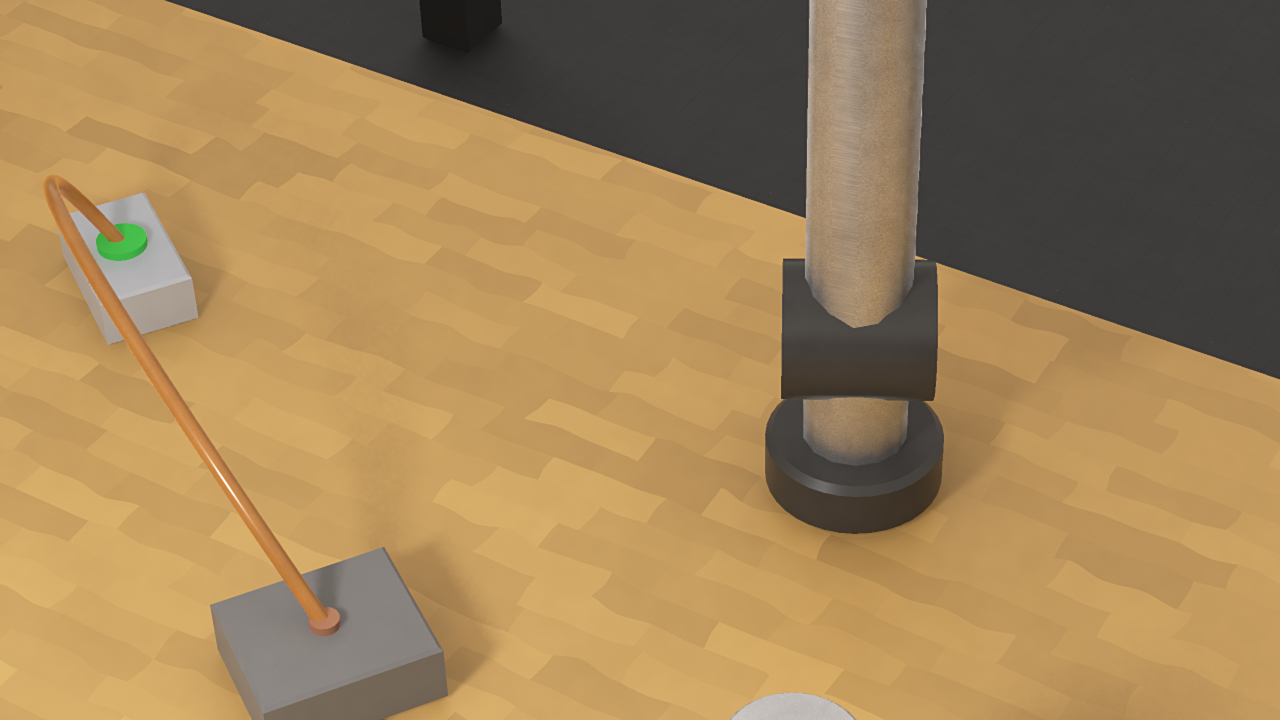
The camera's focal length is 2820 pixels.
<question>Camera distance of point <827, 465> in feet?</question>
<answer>Maybe 4.9 ft.</answer>
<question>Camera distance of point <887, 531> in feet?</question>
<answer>5.0 ft.</answer>
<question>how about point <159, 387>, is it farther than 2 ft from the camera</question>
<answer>Yes</answer>
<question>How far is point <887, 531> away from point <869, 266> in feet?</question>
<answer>roughly 0.6 ft</answer>
